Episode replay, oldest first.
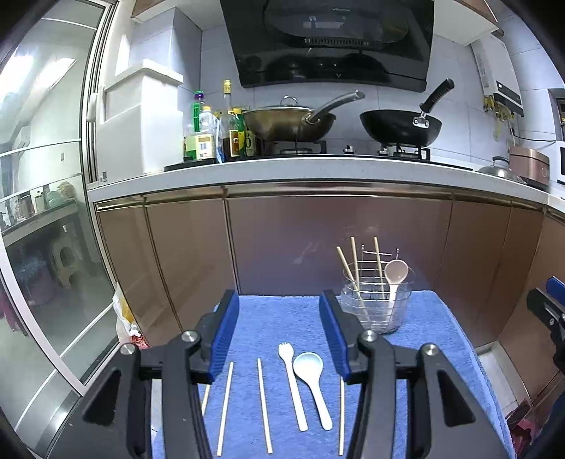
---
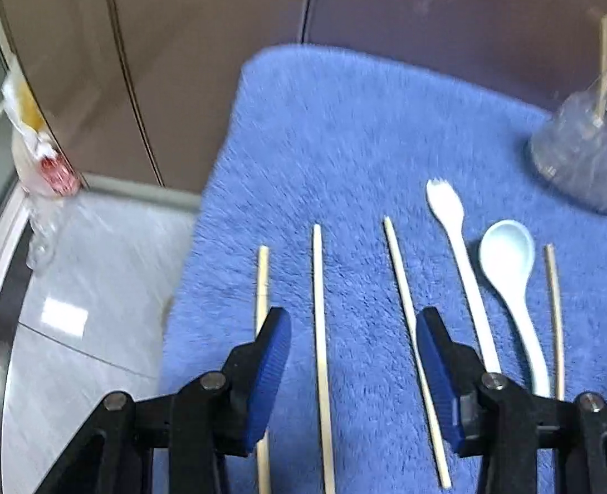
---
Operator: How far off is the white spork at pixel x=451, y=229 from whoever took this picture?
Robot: 9.5 in
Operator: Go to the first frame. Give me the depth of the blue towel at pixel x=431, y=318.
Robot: 15.6 in
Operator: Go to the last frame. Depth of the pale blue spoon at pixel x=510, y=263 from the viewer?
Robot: 8.7 in
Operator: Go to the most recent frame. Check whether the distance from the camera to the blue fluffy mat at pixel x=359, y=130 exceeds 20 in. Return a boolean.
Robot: false
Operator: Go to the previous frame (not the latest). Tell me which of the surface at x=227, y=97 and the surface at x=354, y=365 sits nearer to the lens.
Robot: the surface at x=354, y=365
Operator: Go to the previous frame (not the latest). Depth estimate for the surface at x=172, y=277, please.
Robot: 23.6 in
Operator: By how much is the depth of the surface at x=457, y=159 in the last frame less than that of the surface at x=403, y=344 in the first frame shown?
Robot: 2.9 in
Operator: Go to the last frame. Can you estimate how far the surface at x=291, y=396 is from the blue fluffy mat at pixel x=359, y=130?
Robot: 8.5 in
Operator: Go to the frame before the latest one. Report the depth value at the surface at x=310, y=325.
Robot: 17.6 in
